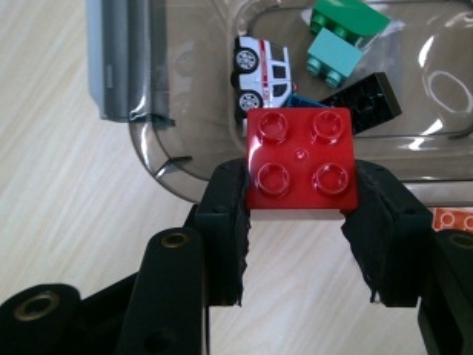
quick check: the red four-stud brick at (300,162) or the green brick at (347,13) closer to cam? The nearer one is the red four-stud brick.
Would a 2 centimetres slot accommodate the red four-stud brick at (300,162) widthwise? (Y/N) N.
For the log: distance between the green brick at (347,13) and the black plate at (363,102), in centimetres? Just about 5.8 centimetres.
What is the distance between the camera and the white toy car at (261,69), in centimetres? It's 21.3 centimetres away.
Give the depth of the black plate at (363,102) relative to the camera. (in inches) Estimated at 8.8 inches.
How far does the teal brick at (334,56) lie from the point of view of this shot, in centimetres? 21.5 centimetres or so.
